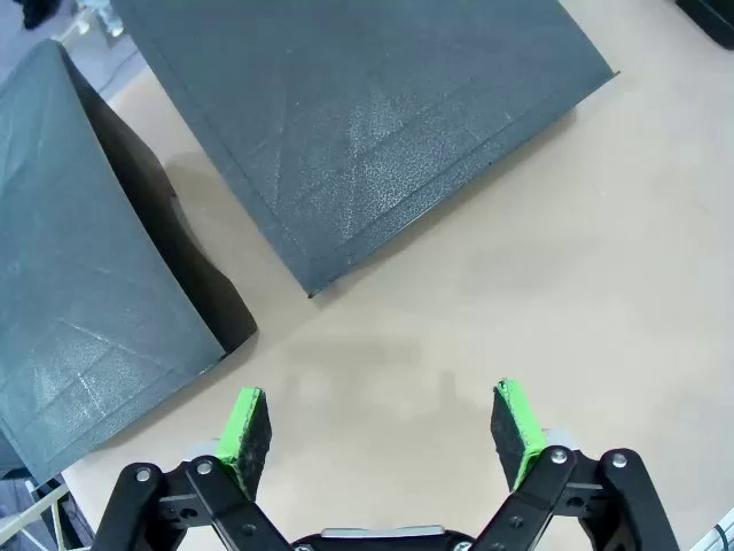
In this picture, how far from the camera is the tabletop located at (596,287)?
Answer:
About 23.2 centimetres from the camera.
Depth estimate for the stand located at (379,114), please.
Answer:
The camera is 19.0 centimetres from the stand located at (379,114).
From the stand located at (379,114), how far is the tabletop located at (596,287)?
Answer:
That's roughly 16.7 centimetres.
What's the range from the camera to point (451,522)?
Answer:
Close to 22.9 centimetres.
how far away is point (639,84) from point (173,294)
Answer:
34.5 centimetres
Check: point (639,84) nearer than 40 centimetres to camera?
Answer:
yes
